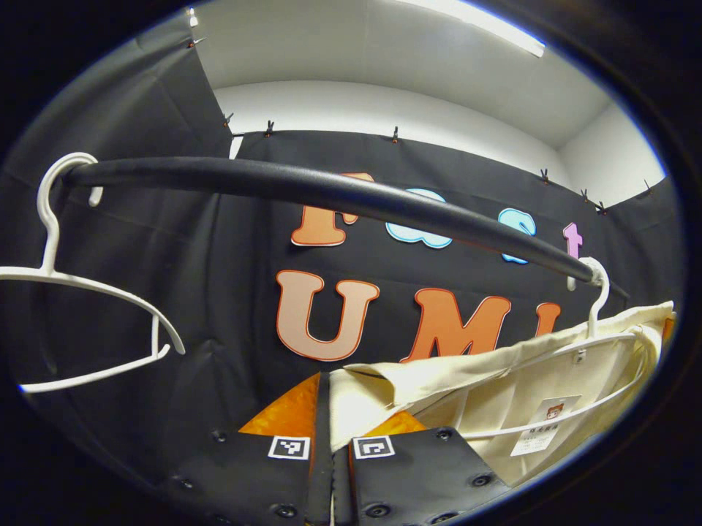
the surface at (170, 126) vs the surface at (210, 332) nearer: surface at (170, 126)
distance from camera to the surface at (225, 371) (cm): 65.0
which nearer the surface at (391, 138) vs the surface at (509, 329): surface at (509, 329)
the surface at (247, 343) distance from viewpoint (cm): 69.6
